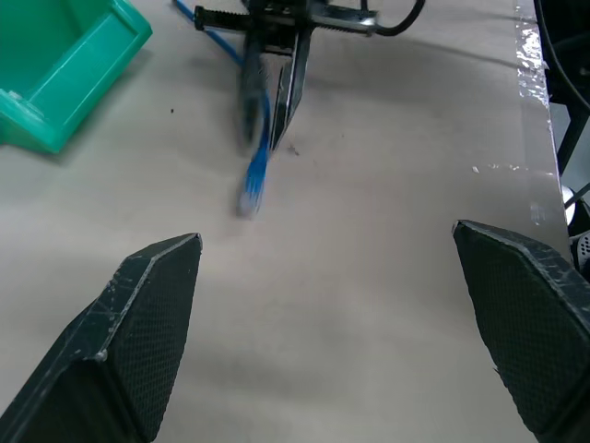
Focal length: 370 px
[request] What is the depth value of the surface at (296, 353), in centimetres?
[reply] ~16.5 centimetres
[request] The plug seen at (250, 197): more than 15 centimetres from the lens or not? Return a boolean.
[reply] true
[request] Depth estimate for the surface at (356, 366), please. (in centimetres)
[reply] ~16.3 centimetres
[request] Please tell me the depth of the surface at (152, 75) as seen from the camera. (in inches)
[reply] ~9.9 inches
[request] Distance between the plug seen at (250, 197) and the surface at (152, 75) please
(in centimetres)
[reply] ~12.3 centimetres
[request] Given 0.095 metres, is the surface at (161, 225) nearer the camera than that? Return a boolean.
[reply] false
